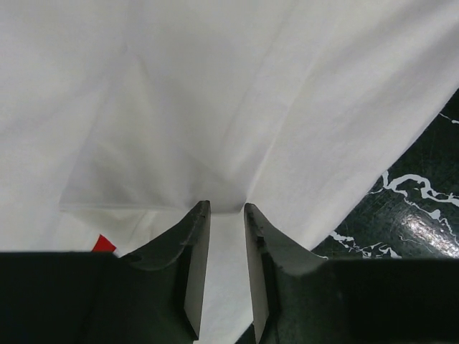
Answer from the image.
How far are the gripper fingertips from the white cloth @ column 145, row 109?
A. 66 mm
B. 128 mm
A
